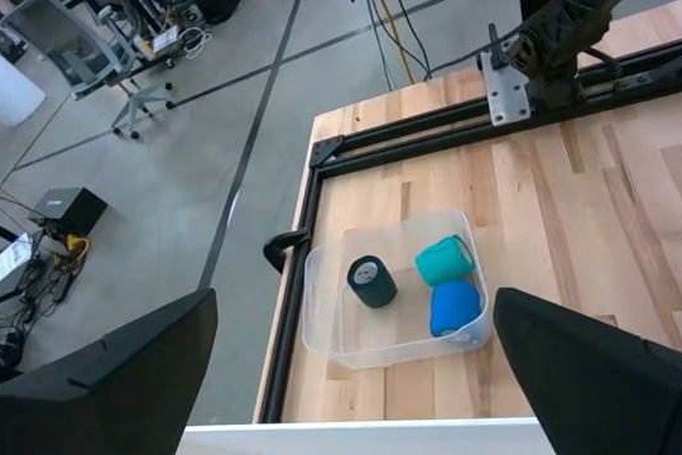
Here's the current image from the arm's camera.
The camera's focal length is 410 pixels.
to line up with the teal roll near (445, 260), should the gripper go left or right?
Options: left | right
right

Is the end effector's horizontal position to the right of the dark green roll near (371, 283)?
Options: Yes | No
No

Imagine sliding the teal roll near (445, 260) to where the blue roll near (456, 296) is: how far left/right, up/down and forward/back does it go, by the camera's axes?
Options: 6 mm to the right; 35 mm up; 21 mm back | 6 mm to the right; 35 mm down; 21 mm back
6 mm to the right; 35 mm down; 21 mm back

